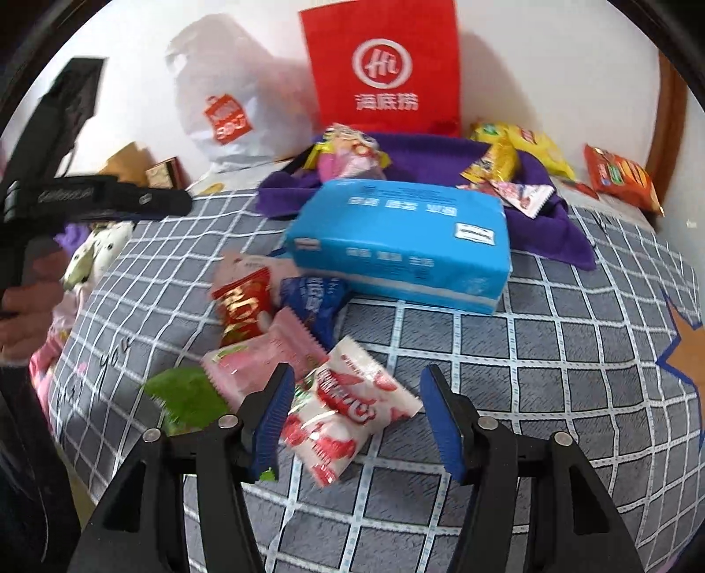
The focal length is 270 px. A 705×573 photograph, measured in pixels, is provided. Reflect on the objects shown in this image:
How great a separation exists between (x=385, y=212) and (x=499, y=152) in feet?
0.724

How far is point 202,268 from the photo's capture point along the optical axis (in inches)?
10.30

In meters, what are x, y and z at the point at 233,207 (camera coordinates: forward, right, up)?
(0.325, -0.168, 0.124)

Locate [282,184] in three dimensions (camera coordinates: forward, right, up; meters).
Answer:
(0.300, -0.091, 0.139)

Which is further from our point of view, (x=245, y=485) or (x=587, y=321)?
(x=587, y=321)

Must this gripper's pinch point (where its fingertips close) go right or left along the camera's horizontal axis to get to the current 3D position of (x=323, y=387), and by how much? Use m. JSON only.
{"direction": "left", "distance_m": 0.020}

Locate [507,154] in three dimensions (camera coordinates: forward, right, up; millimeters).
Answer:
(267, 187, 181)

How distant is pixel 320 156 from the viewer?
29.4 centimetres

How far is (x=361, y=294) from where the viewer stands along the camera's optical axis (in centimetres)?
21.3

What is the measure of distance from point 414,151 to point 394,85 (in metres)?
0.111

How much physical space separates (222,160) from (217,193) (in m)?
0.144

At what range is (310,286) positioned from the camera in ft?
0.647

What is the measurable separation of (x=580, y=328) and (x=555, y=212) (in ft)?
0.382

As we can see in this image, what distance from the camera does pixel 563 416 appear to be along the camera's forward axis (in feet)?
0.416

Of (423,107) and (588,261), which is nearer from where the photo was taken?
(588,261)

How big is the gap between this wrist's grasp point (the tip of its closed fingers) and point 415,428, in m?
0.051

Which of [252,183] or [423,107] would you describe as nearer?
[423,107]

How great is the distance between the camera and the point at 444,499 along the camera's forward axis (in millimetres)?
112

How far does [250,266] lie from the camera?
8.52 inches

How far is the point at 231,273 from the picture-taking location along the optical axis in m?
0.218

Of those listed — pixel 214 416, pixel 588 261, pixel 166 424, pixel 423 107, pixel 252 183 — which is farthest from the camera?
pixel 252 183

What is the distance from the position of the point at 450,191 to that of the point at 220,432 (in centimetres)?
20.7

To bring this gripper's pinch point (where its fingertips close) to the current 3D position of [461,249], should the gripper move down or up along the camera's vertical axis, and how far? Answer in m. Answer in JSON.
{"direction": "up", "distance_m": 0.067}

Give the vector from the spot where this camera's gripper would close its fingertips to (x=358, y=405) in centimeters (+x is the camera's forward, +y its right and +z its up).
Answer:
(0.7, -0.1, -1.9)

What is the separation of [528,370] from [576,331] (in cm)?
6.1

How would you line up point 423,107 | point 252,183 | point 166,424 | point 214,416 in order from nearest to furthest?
point 214,416 → point 166,424 → point 423,107 → point 252,183

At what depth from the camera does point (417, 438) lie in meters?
0.137
